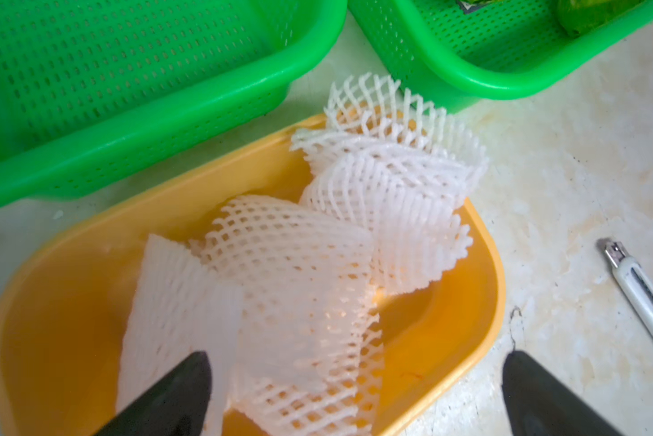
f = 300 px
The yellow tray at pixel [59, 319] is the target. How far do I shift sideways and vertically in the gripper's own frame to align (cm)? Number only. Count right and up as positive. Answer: [-16.2, -4.2]
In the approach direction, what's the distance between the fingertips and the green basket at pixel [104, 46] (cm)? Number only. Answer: 19.8
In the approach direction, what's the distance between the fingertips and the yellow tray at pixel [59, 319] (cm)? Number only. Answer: 5.7
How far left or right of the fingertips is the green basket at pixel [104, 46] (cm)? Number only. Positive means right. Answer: -19.6
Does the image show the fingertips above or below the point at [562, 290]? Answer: below
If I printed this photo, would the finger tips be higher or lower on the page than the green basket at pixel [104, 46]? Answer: lower
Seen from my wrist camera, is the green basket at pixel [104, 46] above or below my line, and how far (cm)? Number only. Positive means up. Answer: 8.0
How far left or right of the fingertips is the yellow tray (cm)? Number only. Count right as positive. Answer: -16.2
